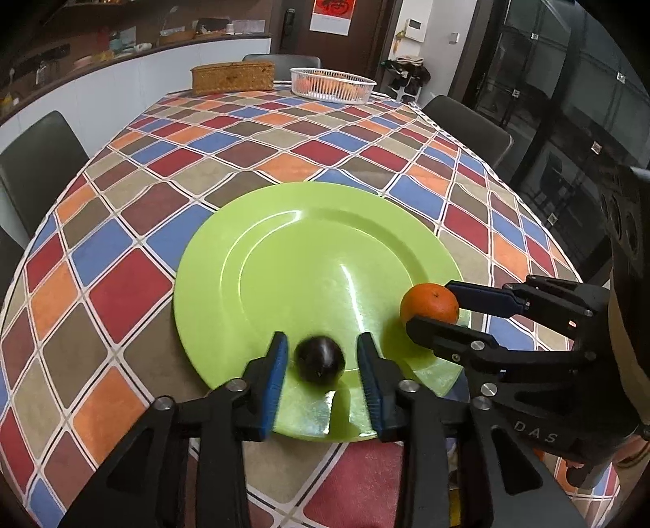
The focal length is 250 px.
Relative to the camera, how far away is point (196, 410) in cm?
6.7

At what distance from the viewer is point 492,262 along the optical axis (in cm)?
24.3

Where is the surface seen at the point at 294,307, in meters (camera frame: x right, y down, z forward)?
(-0.019, 0.021, 0.167)

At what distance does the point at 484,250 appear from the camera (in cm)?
25.5

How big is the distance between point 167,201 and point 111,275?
0.104 meters

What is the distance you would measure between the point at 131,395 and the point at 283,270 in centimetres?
14.3

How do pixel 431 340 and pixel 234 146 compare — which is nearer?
pixel 431 340

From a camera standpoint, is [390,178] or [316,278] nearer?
[316,278]

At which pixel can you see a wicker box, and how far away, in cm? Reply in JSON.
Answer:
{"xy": [232, 77], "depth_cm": 52.2}

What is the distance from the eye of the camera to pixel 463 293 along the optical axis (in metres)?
0.148

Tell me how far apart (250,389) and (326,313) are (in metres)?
0.096

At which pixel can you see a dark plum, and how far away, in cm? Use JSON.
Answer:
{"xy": [319, 359], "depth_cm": 10.7}

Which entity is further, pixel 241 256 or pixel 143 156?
pixel 143 156

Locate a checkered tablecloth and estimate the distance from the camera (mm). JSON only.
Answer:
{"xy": [252, 154], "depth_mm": 301}

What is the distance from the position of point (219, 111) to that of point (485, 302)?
1.901ft

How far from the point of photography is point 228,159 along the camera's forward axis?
0.287m

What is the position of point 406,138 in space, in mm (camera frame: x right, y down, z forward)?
(179, -293, 453)

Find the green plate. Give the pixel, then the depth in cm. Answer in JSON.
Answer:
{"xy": [284, 260], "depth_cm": 19.0}

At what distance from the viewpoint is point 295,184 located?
0.751ft

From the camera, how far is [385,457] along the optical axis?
0.117 m

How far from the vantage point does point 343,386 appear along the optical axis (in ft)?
0.436
